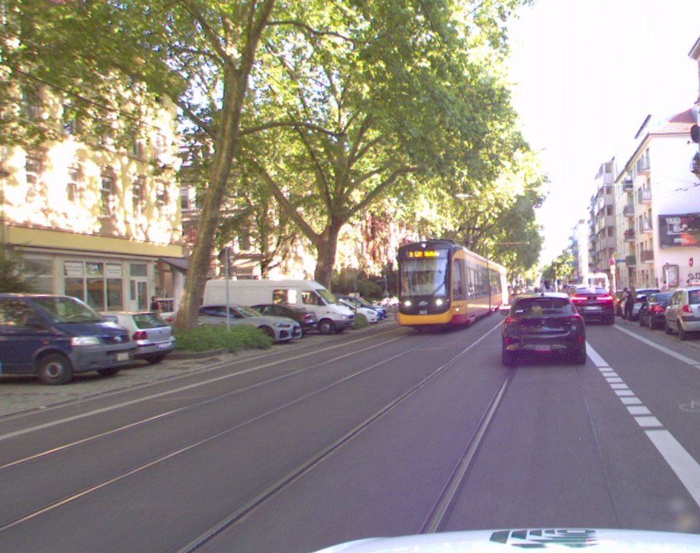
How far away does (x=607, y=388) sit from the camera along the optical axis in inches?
352

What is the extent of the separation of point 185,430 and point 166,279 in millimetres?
35646

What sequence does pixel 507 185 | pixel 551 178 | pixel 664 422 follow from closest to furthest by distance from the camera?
pixel 664 422 → pixel 507 185 → pixel 551 178

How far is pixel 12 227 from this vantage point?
3184 cm

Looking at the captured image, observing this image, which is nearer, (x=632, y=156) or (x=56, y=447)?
(x=56, y=447)

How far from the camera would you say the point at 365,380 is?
38.6ft

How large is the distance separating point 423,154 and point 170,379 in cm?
1543

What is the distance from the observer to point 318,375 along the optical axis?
13.0 meters

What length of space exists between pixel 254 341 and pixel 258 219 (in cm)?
2760

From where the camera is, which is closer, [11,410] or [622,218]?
[11,410]

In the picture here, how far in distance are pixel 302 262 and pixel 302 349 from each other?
41.2m

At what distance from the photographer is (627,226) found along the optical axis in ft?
221

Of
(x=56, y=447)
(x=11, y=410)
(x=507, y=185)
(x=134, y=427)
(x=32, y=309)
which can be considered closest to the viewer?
(x=56, y=447)

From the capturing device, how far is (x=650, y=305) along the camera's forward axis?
828 inches

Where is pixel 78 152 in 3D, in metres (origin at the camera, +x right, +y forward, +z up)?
(-12.11, 35.87, 5.82)

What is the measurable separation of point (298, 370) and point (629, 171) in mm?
60612

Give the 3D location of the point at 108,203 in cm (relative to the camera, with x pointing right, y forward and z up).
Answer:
(-1150, 3812, 366)

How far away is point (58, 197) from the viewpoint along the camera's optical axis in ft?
113

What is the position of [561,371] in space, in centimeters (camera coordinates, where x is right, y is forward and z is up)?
(379, 1106, -170)

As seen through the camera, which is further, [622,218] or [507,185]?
[622,218]

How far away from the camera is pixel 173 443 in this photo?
774 centimetres

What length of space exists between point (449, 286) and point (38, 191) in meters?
19.5

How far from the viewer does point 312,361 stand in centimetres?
1621
